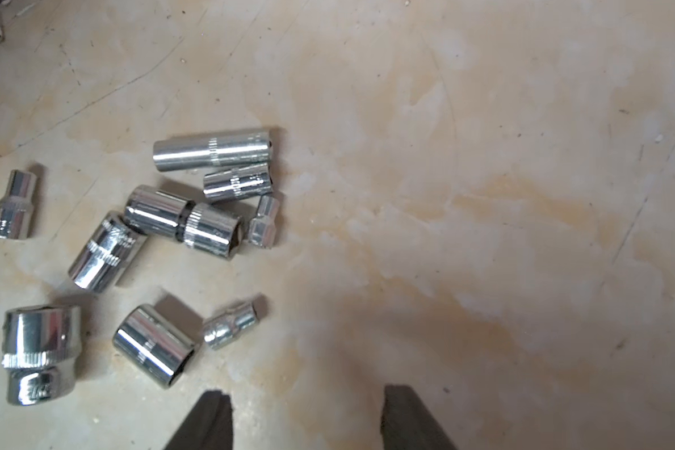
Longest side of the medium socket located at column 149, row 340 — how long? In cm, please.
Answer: 2.7 centimetres, roughly.
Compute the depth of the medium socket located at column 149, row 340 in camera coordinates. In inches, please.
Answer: About 5.5 inches from the camera.
